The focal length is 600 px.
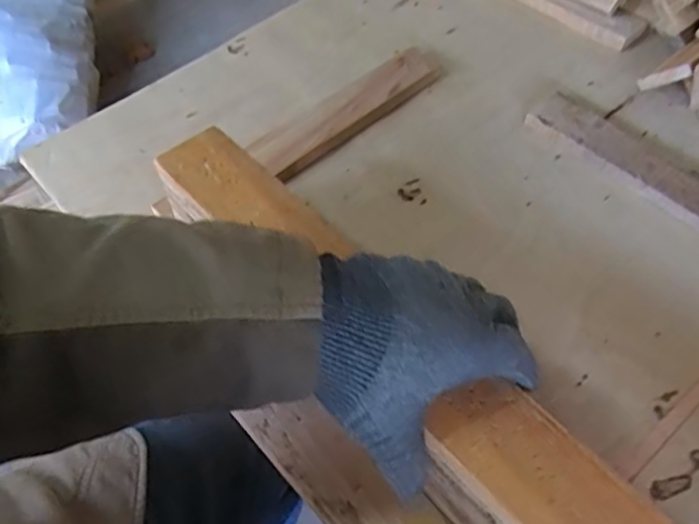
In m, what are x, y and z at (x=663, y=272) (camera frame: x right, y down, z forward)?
(0.276, 0.009, 0.528)

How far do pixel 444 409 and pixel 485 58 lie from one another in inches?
19.03

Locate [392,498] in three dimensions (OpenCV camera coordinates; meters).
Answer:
(0.030, 0.163, 0.415)

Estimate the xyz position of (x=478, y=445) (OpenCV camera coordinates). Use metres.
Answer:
(0.072, 0.101, 0.333)

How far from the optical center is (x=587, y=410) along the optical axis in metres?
0.463

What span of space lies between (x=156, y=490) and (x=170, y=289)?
259mm

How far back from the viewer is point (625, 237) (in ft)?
1.800

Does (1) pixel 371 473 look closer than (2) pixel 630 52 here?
Yes

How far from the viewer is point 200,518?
1.528 feet

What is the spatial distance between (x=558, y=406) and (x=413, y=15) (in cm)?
50.9

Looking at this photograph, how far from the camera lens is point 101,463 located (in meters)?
0.478

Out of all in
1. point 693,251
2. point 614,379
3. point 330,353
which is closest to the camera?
point 330,353

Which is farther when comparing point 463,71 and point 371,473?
point 463,71

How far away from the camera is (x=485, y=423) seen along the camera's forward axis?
340mm

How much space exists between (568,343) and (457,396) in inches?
7.30

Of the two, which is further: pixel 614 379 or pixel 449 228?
pixel 449 228

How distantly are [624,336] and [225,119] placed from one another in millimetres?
458

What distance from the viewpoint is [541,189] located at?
0.585m

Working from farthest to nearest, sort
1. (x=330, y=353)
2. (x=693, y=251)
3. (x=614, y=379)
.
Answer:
(x=693, y=251) > (x=614, y=379) > (x=330, y=353)

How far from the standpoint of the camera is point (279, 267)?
0.280 meters

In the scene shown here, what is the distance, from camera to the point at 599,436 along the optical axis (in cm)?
45.2

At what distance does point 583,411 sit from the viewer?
46.2 centimetres

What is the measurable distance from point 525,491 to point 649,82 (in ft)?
1.576
